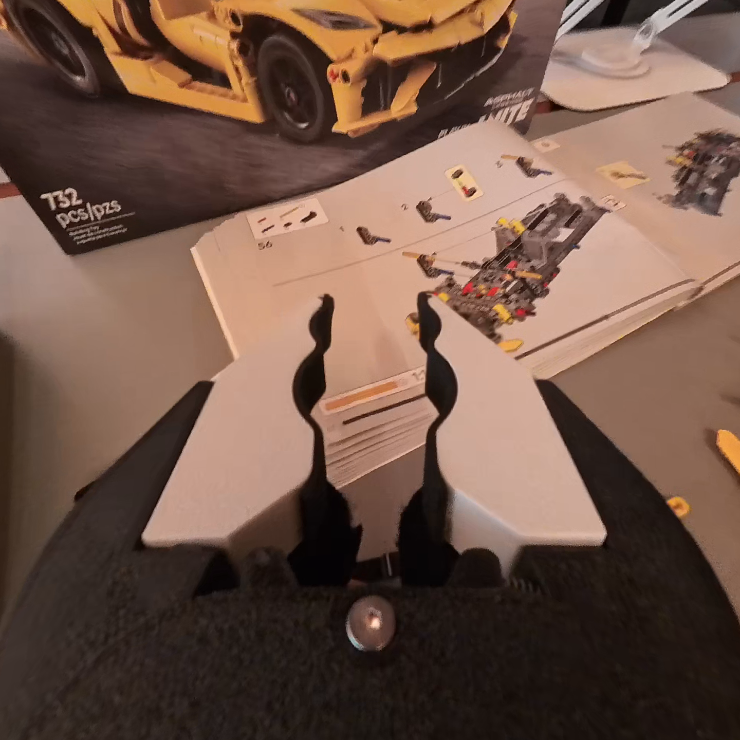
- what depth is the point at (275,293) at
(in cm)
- 25.8 cm.
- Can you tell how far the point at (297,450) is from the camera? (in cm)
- 7.9 cm.
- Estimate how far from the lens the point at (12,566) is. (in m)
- 0.182 m.
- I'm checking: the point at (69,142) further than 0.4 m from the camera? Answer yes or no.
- No.
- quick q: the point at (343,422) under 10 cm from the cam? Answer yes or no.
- No.
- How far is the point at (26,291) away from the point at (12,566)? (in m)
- 0.162 m.
